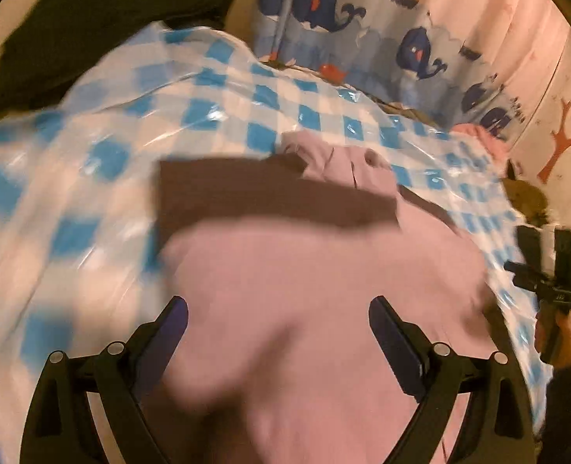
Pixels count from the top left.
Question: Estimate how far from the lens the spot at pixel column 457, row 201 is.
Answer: approximately 51.2 cm

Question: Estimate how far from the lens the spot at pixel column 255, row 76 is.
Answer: approximately 43.1 cm

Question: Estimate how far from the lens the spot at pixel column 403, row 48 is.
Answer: approximately 58.6 cm

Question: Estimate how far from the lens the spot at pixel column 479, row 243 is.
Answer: approximately 48.0 cm

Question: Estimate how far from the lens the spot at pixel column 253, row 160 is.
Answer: approximately 28.8 cm

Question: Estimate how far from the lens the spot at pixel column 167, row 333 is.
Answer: approximately 8.5 cm

